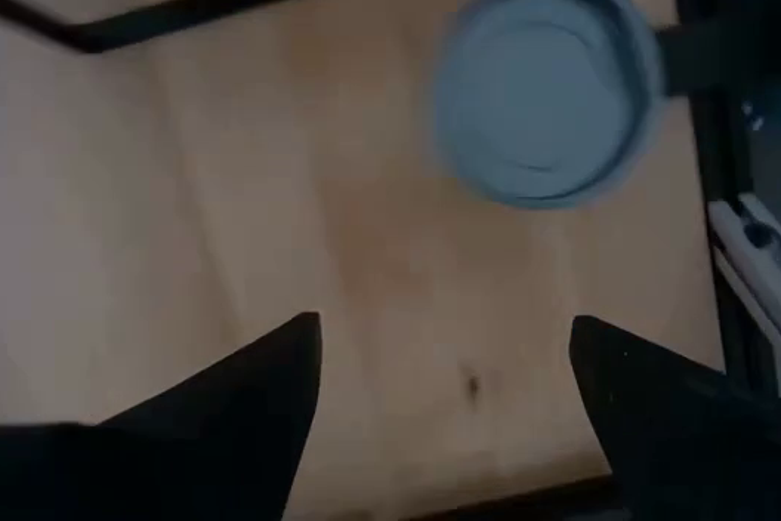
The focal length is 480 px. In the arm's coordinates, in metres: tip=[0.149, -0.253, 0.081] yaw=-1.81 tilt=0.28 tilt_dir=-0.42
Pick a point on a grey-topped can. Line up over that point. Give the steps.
Grey-topped can: at (546, 96)
Where the gripper would land: (426, 288)
Offset right in the picture ≈ 0.032 m
Offset up in the picture ≈ 0.066 m
Picture right, in the arm's axes = (cos(yaw), sin(yaw)) = (cos(-1.81), sin(-1.81)) = (-0.237, -0.972)
Picture up, in the arm's axes = (-sin(yaw), cos(yaw)) = (0.972, -0.237)
Move = offset right × picture right + offset up × picture up = 0.032 × (-0.237, -0.972) + 0.066 × (0.972, -0.237) = (0.057, -0.047) m
Goal = tip + move = (0.149, -0.253) + (0.057, -0.047) = (0.206, -0.300) m
Length of the move = √(0.057² + (-0.047)²) = 0.074 m
Lined up before moving (within 0.02 m)? 0.074 ≥ 0.02, so no
